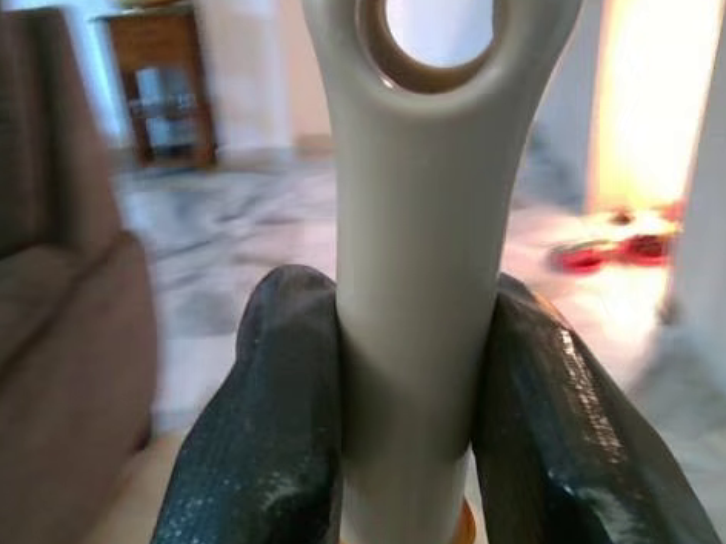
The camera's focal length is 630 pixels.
distance camera to pixel [325, 343] (meters) = 0.075
depth of pixel [5, 361] (meters) = 0.766
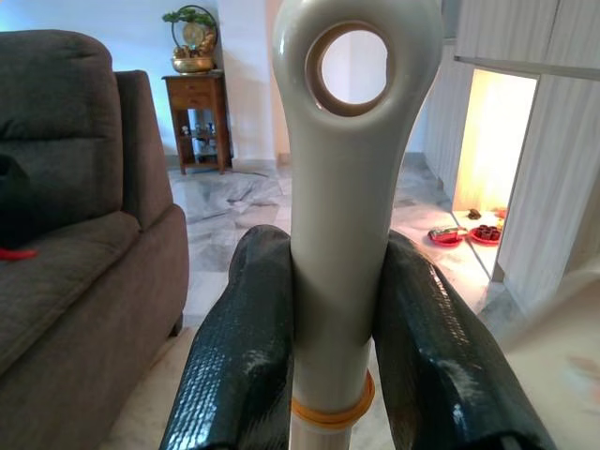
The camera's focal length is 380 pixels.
distance camera to pixel [336, 29] (meters) = 0.067
depth of pixel [124, 365] (meters) = 0.867
